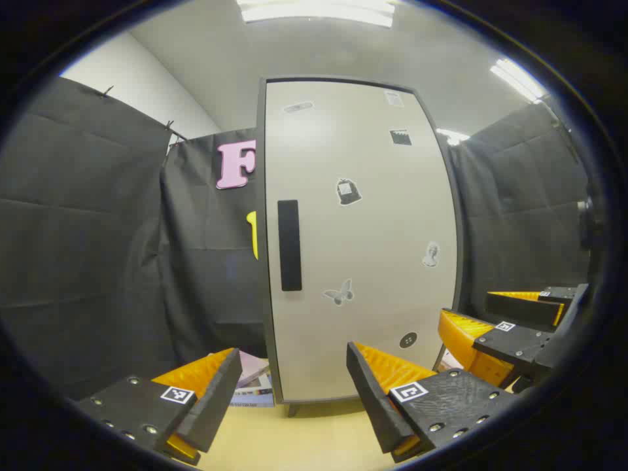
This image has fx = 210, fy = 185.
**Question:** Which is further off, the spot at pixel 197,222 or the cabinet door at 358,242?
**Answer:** The spot at pixel 197,222.

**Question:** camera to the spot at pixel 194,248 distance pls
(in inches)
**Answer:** 37.6 inches.

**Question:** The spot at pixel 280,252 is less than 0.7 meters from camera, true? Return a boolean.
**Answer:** True

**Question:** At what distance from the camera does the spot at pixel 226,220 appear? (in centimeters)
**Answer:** 101.6 centimeters.

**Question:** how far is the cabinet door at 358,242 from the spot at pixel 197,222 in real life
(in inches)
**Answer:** 37.0 inches.

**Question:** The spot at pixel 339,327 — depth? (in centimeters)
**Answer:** 35.0 centimeters.

